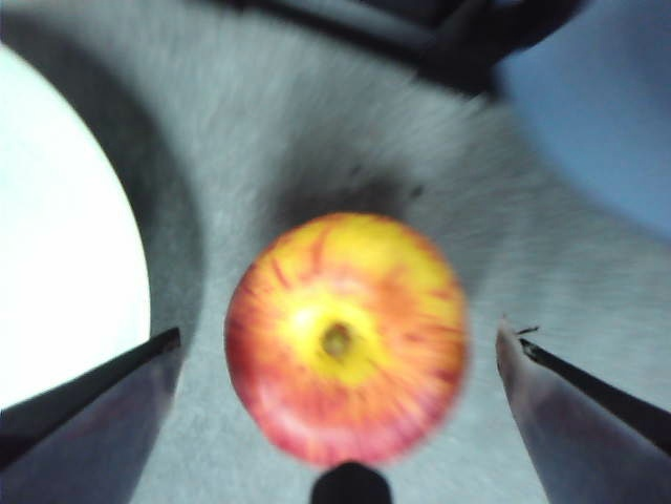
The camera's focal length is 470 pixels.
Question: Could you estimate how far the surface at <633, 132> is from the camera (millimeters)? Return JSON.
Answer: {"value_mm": 145}

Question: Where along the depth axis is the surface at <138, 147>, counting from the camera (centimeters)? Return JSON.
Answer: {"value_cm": 18.0}

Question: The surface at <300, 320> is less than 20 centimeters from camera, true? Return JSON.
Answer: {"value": true}

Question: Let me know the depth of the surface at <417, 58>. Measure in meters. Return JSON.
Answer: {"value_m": 0.167}

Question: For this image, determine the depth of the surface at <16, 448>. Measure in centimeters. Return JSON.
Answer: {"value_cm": 7.1}

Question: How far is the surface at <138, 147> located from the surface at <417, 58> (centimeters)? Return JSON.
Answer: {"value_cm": 10.8}

